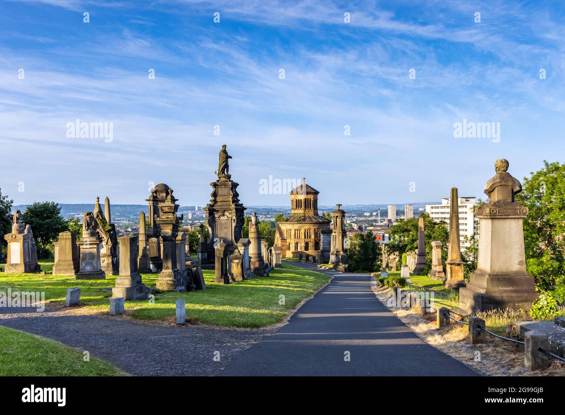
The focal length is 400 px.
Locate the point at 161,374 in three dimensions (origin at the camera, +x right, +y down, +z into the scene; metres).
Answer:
(-2.26, 3.13, 7.50)

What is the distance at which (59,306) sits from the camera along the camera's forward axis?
13.7 meters

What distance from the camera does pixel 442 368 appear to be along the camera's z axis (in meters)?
7.81

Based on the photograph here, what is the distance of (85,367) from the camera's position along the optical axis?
7.23m

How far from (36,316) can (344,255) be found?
3383 cm

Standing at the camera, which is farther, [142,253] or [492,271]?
[142,253]

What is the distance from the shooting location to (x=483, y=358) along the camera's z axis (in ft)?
26.7

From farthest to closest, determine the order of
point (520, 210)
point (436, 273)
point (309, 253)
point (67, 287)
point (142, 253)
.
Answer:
point (309, 253) > point (436, 273) > point (142, 253) > point (67, 287) > point (520, 210)

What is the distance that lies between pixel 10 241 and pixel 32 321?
12.7 metres

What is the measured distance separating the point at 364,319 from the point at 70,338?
29.5 ft

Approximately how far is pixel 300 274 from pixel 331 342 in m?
22.5

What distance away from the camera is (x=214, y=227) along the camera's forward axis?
31.0 meters

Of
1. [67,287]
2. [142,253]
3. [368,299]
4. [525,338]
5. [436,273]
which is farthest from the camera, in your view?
[436,273]

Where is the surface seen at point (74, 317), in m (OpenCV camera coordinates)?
(-6.33, 3.36, 12.18)

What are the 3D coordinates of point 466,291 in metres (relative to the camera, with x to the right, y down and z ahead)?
(5.64, 2.56, 12.27)

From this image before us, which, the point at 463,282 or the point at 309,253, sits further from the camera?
the point at 309,253

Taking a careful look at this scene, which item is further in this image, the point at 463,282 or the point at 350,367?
the point at 463,282

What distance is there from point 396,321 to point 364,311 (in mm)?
2469

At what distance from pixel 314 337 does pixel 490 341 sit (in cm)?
420

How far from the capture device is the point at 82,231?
20281 mm

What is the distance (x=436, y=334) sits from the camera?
1063 centimetres

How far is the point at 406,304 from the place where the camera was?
1662 cm
